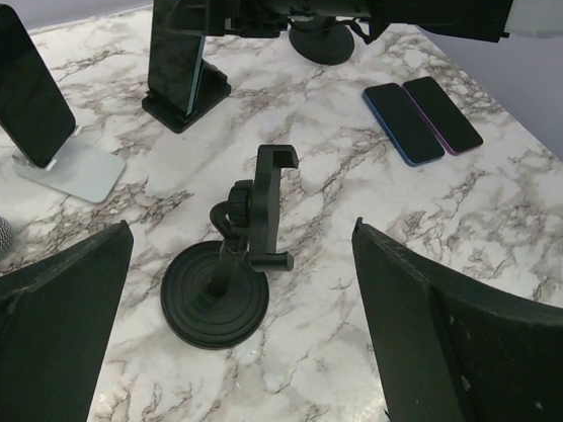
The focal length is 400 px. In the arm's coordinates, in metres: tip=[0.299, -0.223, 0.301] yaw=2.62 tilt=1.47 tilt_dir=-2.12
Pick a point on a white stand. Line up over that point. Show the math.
White stand: pixel (83, 171)
Where the gripper would land: (191, 364)
Gap right in the image ≈ -0.141 m
Gap up in the image ≈ 0.197 m
Image right, in the arm's axes = (cos(yaw), sin(yaw)) = (cos(2.62), sin(2.62)) = (-0.867, 0.498)
Image up, in the arm's axes = (-sin(yaw), cos(yaw)) = (-0.498, -0.867)
Move = gap right · image right + gap up · image up = -0.141 · (-0.867, 0.498) + 0.197 · (-0.498, -0.867) = (0.024, -0.241) m
Target = tip + move = (0.299, -0.223) + (0.024, -0.241) = (0.323, -0.464) m
Length of the move = √(0.024² + (-0.241)²) = 0.242 m
Lined up to begin with (within 0.02 m)? 0.242 ≥ 0.02, so no
